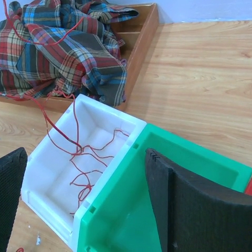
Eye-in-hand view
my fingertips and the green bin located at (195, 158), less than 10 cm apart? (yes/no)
No.
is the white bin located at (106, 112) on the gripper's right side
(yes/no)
Yes.
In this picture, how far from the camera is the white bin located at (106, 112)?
31.9 cm.
